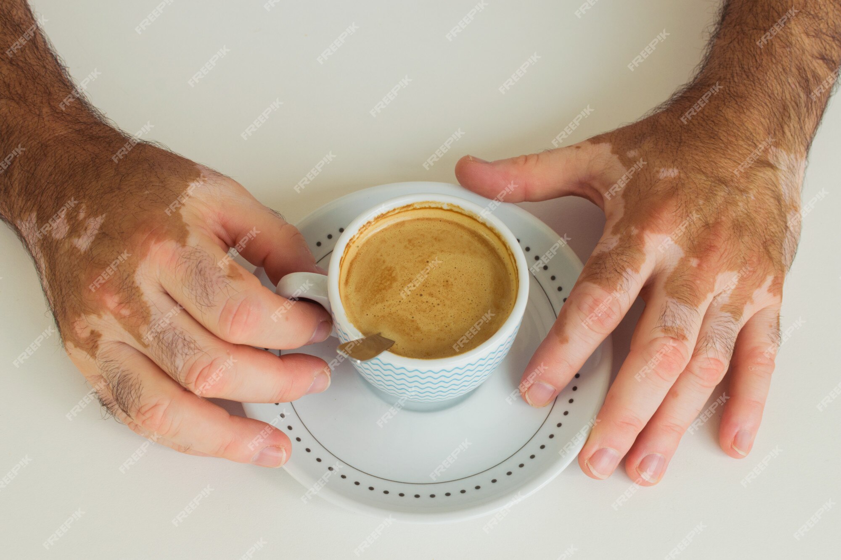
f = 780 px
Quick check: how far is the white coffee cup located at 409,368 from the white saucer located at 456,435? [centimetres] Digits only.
6.2
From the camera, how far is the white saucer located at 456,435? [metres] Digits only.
0.354
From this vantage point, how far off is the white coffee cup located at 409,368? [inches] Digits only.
12.1
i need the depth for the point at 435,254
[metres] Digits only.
0.347
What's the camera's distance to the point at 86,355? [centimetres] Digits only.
34.4
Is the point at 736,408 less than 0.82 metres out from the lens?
yes
